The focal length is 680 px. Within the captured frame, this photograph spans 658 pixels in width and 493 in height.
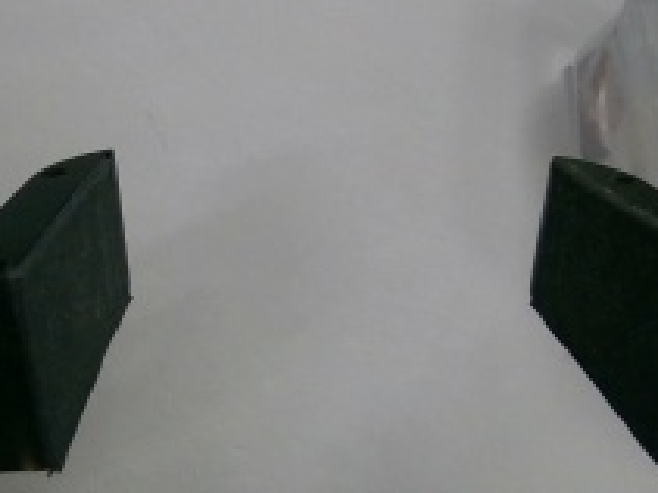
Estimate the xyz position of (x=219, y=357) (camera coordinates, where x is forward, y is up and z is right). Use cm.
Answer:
(14.5, -2.4, -2.4)

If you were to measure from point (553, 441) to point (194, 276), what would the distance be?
10.0 cm

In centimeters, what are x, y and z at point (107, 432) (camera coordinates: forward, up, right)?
(12.8, -3.5, -4.2)

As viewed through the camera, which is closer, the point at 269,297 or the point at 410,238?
the point at 269,297

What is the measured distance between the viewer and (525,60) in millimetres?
253

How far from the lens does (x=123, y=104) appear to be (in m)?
0.163

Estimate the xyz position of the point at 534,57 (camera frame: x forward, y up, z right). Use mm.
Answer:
(257, 71, 77)

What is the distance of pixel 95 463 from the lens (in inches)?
4.88

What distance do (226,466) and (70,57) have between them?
10.4 cm

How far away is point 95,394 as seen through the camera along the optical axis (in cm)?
12.9

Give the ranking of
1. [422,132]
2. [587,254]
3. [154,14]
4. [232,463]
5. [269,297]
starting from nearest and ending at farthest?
[587,254] < [232,463] < [269,297] < [154,14] < [422,132]

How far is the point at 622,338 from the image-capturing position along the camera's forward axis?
93 mm

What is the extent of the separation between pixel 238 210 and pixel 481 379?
75mm

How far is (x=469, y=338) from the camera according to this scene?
0.590ft

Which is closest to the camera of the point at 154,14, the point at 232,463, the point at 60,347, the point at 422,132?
the point at 60,347

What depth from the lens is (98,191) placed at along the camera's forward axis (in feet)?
0.306

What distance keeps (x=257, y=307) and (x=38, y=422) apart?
83mm

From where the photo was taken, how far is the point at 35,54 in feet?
0.516

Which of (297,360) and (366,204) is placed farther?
(366,204)

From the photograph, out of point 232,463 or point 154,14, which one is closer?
point 232,463

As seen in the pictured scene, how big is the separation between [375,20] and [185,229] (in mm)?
111

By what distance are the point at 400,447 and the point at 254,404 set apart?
0.036m

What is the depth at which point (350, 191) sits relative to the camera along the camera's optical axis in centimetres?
18.4
